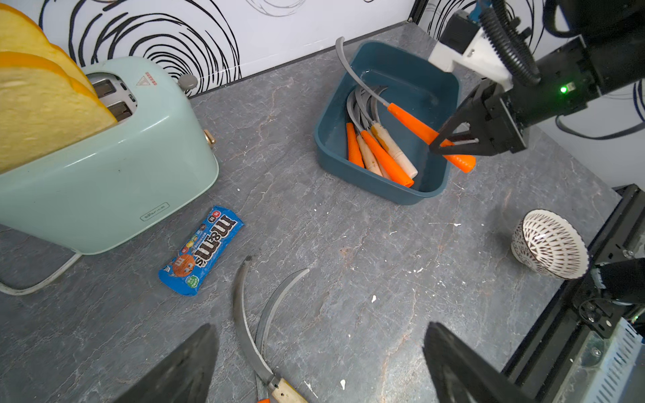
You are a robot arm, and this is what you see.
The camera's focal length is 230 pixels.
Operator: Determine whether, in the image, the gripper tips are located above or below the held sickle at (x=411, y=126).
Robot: below
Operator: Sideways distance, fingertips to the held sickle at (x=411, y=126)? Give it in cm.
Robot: 13.6 centimetres to the right
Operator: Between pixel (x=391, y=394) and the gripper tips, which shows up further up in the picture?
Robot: the gripper tips
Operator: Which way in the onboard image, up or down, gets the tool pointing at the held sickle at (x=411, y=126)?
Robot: up
